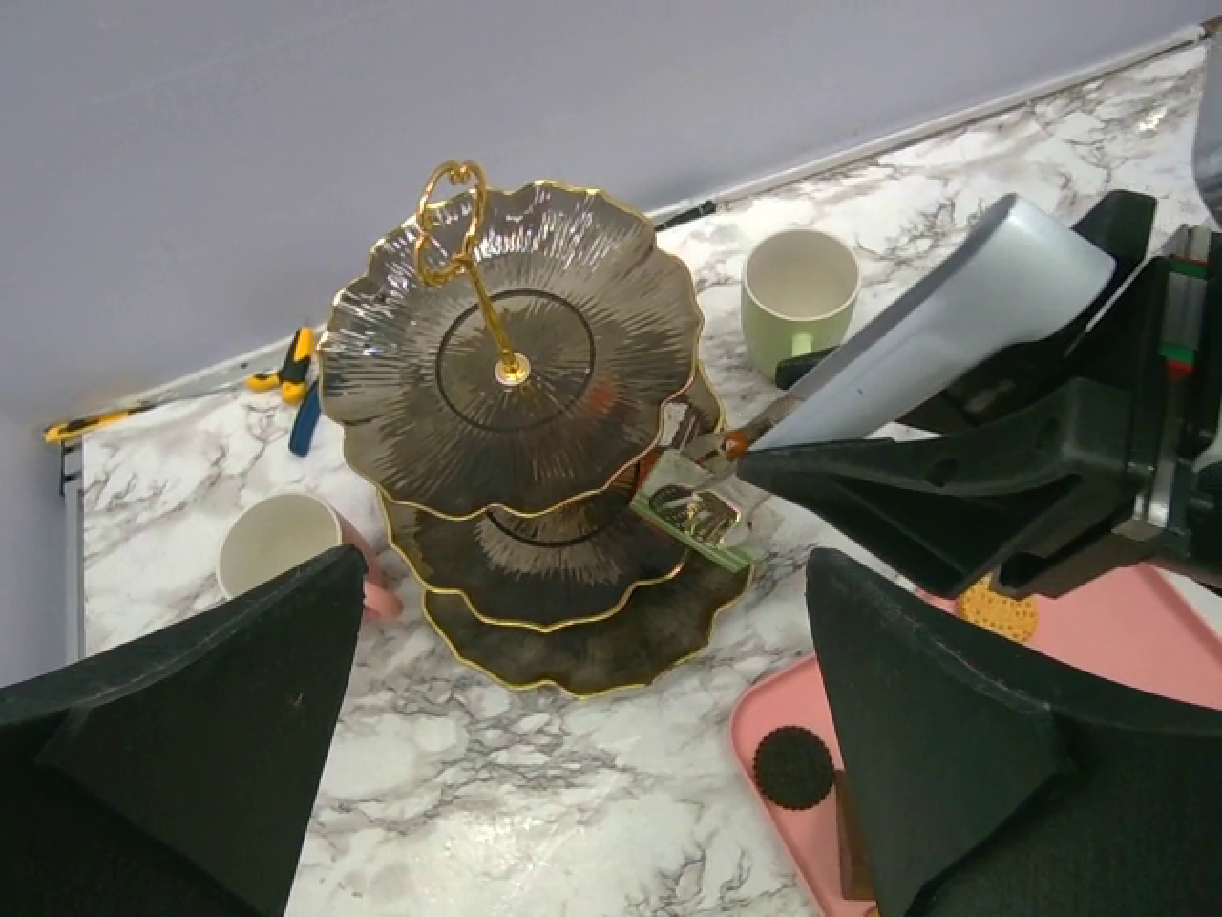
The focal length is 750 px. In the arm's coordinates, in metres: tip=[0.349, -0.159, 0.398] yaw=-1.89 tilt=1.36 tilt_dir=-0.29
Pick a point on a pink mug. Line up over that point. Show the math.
Pink mug: pixel (291, 526)
Where the gripper would land: (661, 766)
Offset right in the image ≈ -0.247 m
Offset up in the image ≈ 0.147 m
Image right, in the arm's axes = (cos(yaw), sin(yaw)) = (cos(-1.89), sin(-1.89)) = (-0.314, -0.949)
Image up, in the arm's axes = (-sin(yaw), cos(yaw)) = (0.949, -0.314)
Move = offset right × image right + offset up × image up = -0.247 × (-0.314, -0.949) + 0.147 × (0.949, -0.314) = (0.217, 0.188) m
New position = tip + move = (0.349, -0.159) + (0.217, 0.188) = (0.566, 0.029) m
Length of the move = √(0.217² + 0.188²) = 0.287 m
Already lined up (within 0.02 m)? 0.287 ≥ 0.02, so no
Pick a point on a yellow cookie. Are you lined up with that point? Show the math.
Yellow cookie: pixel (995, 612)
Where the gripper would land: (661, 766)
Offset right in the image ≈ 0.224 m
Offset up in the image ≈ 0.091 m
Image right, in the arm's axes = (cos(yaw), sin(yaw)) = (cos(-1.89), sin(-1.89)) = (-0.314, -0.949)
Image up, in the arm's axes = (-sin(yaw), cos(yaw)) = (0.949, -0.314)
Move = offset right × image right + offset up × image up = 0.224 × (-0.314, -0.949) + 0.091 × (0.949, -0.314) = (0.016, -0.241) m
New position = tip + move = (0.349, -0.159) + (0.016, -0.241) = (0.365, -0.400) m
Length of the move = √(0.016² + (-0.241)²) = 0.242 m
Lined up (within 0.02 m)? 0.242 ≥ 0.02, so no
